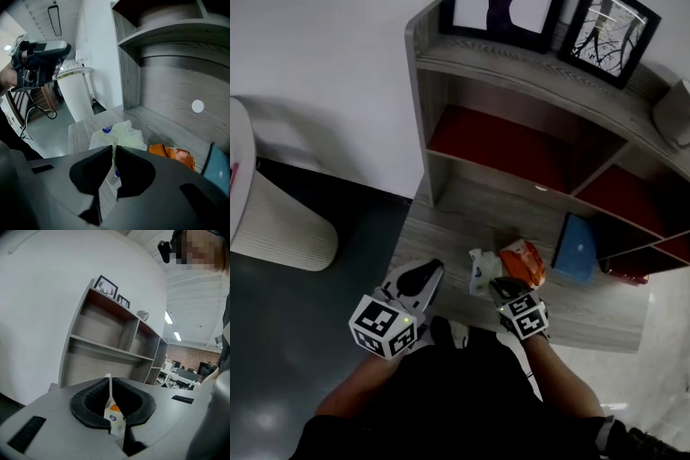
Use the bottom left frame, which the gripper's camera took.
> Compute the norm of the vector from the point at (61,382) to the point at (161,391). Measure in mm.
Straight line: 396 mm.
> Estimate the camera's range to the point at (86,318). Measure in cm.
Maybe 35.3 cm.
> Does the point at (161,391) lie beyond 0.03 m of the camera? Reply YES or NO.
YES
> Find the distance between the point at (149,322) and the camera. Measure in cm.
Roughly 63.5 cm.
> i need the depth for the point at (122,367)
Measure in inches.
21.6 in from the camera.
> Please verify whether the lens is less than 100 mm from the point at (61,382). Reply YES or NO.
NO
